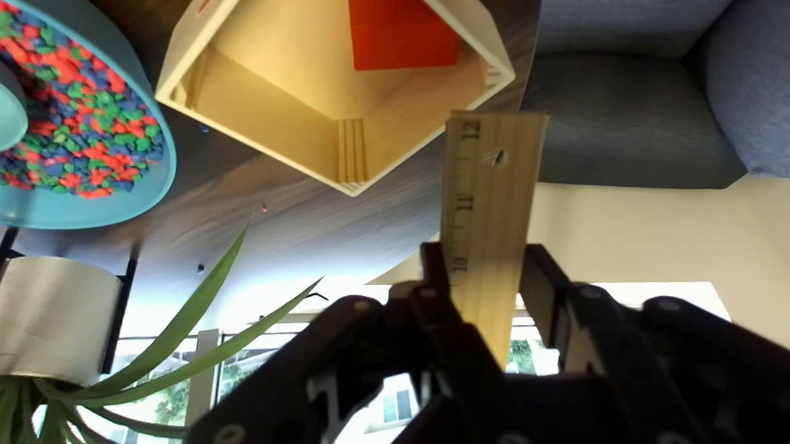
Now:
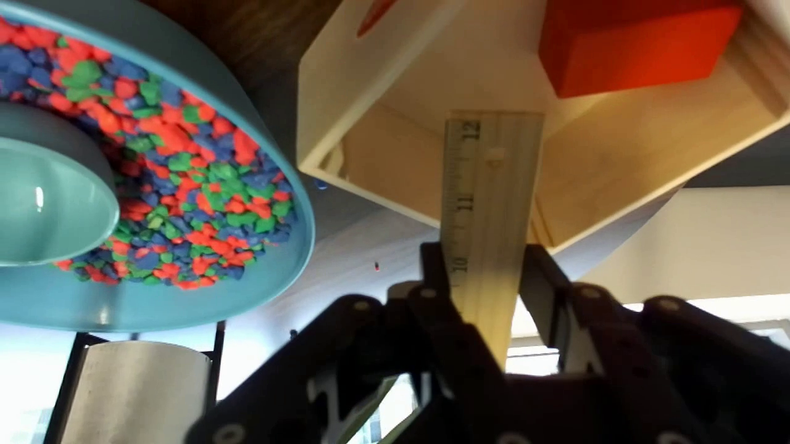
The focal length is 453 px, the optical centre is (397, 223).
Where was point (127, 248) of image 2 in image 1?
[38, 157]
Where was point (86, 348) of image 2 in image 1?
[8, 260]
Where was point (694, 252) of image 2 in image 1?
[595, 241]
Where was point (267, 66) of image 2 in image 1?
[150, 30]
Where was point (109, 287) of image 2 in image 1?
[24, 192]
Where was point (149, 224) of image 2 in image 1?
[55, 139]
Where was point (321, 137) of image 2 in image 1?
[169, 75]
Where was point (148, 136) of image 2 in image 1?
[50, 68]
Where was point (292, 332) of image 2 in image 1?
[199, 267]
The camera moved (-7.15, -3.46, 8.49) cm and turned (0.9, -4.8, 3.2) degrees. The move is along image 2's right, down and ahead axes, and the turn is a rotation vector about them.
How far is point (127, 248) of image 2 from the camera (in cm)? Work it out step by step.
Same point in image 1: (38, 157)
Lens distortion: small
Without the rotation = (38, 157) rotated by (-0.9, 4.8, -3.2) degrees = (94, 186)
Shift in y = 186 − 248 = -62 px
Pixels from centre = 186 − 223 = -37 px
Depth = (focal length × move down − pixels from centre × move ahead) ÷ shift = (453 × (-3.46) − (-37) × 8.49) ÷ (-62) = (-1567.38 − (-314.13)) ÷ (-62) = -1253.25 ÷ (-62) = 20.2 cm
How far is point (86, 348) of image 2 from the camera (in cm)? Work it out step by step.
Same point in image 1: (8, 260)
Lens distortion: small
Without the rotation = (8, 260) rotated by (-0.9, 4.8, -3.2) degrees = (72, 284)
Shift in y = 284 − 348 = -64 px
Pixels from centre = 284 − 223 = 61 px
Depth = (focal length × move down − pixels from centre × move ahead) ÷ shift = (453 × (-3.46) − 61 × 8.49) ÷ (-64) = (-1567.38 − 517.89) ÷ (-64) = -2085.27 ÷ (-64) = 32.6 cm
